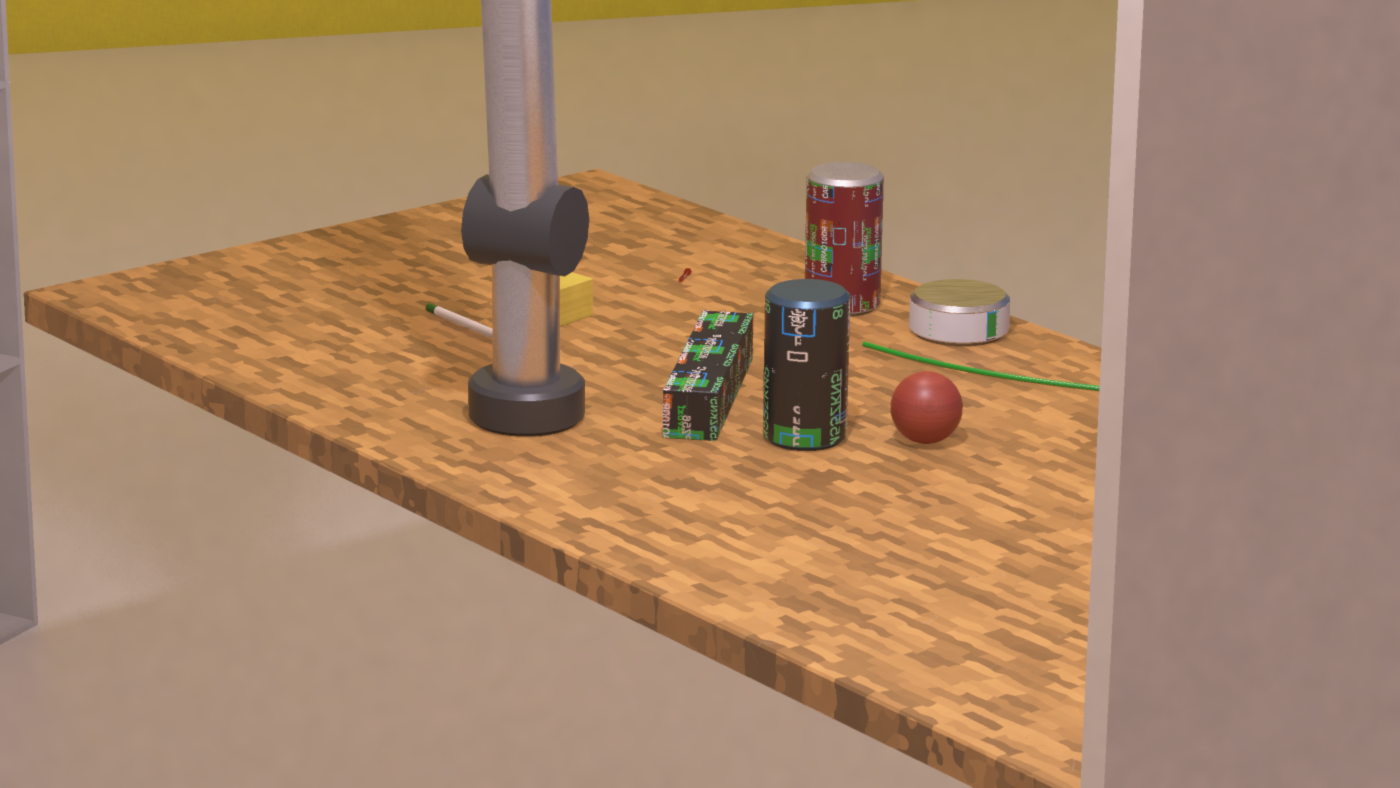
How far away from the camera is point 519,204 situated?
114.44 inches

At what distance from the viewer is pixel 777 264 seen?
338.5cm

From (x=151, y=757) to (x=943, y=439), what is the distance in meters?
1.22

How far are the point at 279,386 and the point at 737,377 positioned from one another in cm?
37.2

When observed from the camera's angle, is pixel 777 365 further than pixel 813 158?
No

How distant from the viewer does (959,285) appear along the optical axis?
3.22 meters

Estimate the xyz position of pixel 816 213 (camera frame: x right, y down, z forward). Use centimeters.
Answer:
(10.0, -15.4, 322.2)

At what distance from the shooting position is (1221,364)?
2280 millimetres

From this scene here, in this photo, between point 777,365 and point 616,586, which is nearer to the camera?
point 616,586

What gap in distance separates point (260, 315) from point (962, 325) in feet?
1.97

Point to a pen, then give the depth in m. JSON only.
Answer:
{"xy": [459, 320], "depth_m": 3.209}

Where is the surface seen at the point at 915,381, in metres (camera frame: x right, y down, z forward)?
(0.167, -0.010, 2.927)

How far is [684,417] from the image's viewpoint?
294.7cm

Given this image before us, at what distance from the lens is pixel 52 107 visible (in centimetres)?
620.5

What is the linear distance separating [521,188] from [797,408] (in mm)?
272

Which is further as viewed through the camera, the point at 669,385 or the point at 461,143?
the point at 461,143

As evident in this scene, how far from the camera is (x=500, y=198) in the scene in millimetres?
2911

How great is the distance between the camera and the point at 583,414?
2986 millimetres
